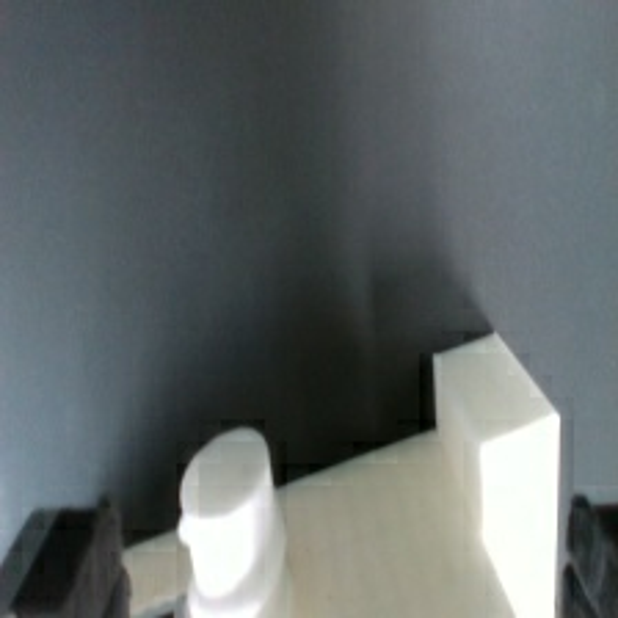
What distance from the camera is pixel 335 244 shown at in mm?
121

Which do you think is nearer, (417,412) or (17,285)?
(17,285)

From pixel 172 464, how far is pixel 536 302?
0.369 ft

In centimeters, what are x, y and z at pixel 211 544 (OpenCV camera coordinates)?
(-2.1, 2.8, 9.1)

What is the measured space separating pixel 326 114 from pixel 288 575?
0.216 ft

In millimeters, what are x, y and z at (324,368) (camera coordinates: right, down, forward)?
(3, 11, 128)

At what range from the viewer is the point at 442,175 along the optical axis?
4.77 inches

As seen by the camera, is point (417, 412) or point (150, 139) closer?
point (150, 139)

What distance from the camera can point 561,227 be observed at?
0.13 metres

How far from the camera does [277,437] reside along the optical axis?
131 mm

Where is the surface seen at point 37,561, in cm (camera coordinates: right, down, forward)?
(-4.3, 2.3, 6.8)

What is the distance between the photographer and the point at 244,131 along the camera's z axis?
0.11m

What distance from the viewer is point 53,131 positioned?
4.19 inches

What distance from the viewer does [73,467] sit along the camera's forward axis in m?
0.12

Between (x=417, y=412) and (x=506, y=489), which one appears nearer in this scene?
(x=506, y=489)

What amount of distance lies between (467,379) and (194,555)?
0.08 metres

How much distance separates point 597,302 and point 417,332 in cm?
5.7

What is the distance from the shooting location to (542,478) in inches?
4.24

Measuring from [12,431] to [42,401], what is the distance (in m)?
0.01

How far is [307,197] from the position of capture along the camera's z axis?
118mm

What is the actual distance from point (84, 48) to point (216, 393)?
0.06 m
